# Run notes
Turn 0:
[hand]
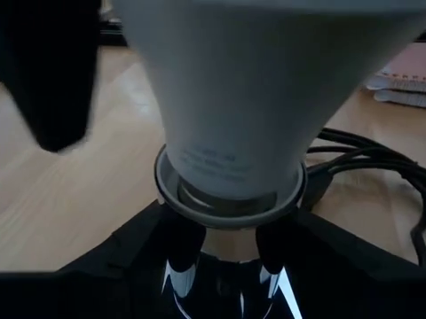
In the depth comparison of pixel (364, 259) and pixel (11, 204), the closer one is pixel (364, 259).
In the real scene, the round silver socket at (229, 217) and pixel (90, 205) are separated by 15.6 cm, point to point.
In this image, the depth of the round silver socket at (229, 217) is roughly 7.4 cm.
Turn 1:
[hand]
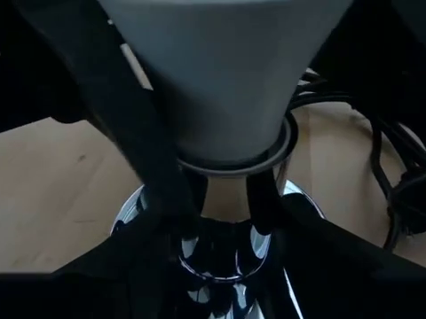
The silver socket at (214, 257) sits 10.0 cm from the camera.
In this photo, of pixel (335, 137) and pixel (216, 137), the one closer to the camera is pixel (216, 137).
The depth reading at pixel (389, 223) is 14.6 cm.
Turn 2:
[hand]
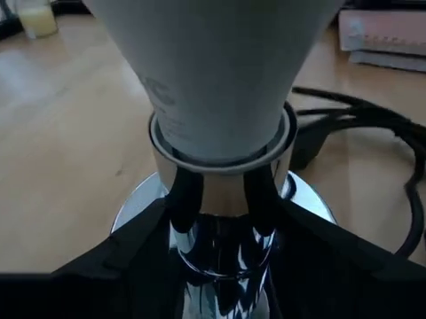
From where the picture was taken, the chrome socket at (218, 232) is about 9.2 cm away.
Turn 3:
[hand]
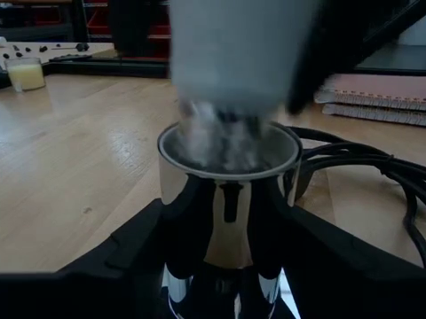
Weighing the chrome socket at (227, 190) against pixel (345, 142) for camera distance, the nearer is the chrome socket at (227, 190).
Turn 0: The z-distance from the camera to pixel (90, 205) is 19.9 cm.
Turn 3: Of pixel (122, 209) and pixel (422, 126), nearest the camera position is pixel (122, 209).
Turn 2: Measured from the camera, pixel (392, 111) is 19.3 cm away.
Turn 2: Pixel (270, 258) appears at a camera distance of 10.4 cm.
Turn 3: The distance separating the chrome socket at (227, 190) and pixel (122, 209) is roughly 11.4 cm.
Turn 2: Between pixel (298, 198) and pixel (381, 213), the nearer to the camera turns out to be pixel (298, 198).
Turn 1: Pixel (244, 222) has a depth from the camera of 9.3 cm.
